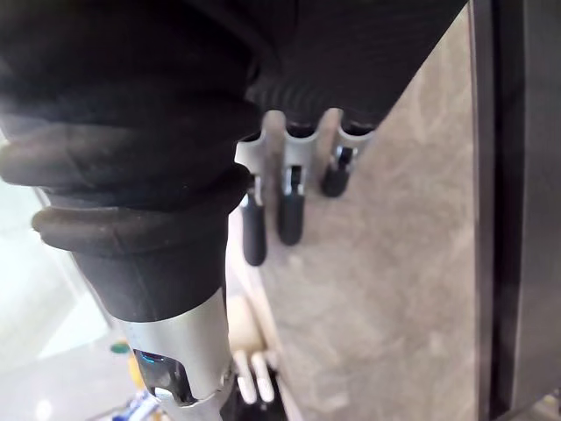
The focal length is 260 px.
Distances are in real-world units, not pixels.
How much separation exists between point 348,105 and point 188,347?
8.9 cm

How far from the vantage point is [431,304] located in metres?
0.23

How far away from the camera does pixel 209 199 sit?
0.06 meters

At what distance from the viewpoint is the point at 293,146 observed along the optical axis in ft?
0.40

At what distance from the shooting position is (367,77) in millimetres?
67

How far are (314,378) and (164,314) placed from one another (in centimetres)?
18.3

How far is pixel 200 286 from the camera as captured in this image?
0.07 metres

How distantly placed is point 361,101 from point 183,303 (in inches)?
3.04

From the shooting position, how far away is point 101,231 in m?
0.06

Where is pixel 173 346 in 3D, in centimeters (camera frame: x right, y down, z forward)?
(-3.1, 3.8, 8.1)

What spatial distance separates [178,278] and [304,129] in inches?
3.04

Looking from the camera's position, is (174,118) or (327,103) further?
(327,103)

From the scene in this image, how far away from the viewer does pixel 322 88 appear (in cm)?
6.9

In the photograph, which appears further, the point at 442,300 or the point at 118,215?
the point at 442,300

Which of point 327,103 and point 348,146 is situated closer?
point 327,103

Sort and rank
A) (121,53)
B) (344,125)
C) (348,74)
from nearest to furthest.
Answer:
(121,53), (348,74), (344,125)

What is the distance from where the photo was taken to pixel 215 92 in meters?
0.05

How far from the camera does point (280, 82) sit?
0.07 meters

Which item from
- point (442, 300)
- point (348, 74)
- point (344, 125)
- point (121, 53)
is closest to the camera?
point (121, 53)

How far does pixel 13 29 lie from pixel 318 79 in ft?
0.19

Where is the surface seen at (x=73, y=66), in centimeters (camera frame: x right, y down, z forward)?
(-2.8, -2.1, 3.6)

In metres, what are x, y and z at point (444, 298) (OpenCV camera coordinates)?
(0.152, 0.069, 0.233)
